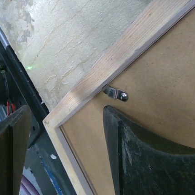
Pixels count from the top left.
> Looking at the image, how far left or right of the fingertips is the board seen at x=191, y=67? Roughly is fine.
right 66 mm
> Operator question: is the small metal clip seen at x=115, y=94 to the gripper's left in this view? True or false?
false
